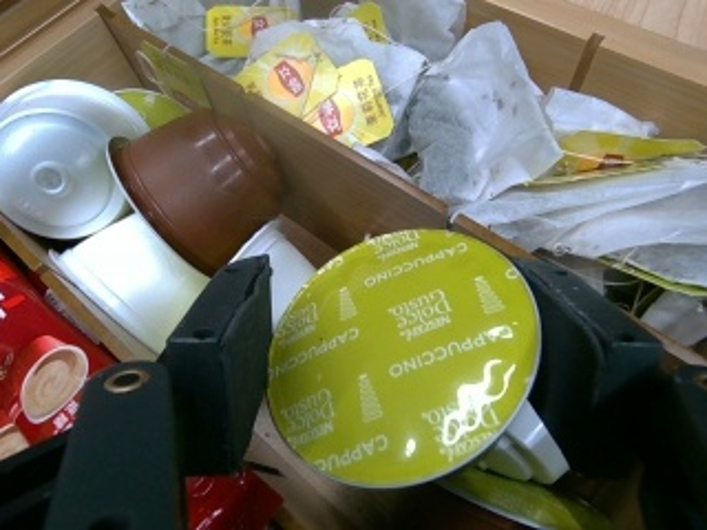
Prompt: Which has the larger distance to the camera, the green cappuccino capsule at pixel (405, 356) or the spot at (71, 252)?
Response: In this photo, of the green cappuccino capsule at pixel (405, 356) and the spot at (71, 252), the more distant one is the spot at (71, 252).

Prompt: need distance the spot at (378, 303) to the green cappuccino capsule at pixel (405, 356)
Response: Measured point to point, the spot at (378, 303) and the green cappuccino capsule at pixel (405, 356) are 1.1cm apart.

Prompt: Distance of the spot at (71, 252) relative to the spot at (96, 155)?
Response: The Euclidean distance from the spot at (96, 155) to the spot at (71, 252) measures 2.8cm.

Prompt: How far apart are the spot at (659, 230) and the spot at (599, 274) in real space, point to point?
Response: The straight-line distance between the spot at (659, 230) and the spot at (599, 274) is 1.5cm.

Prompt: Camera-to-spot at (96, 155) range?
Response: The range from the camera to the spot at (96, 155) is 13.2cm.

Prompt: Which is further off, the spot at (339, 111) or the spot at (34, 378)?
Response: For the spot at (339, 111) versus the spot at (34, 378), the deeper object is the spot at (339, 111).

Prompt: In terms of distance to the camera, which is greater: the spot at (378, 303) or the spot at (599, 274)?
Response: Depth comparison of the spot at (378, 303) and the spot at (599, 274): the farther is the spot at (599, 274).

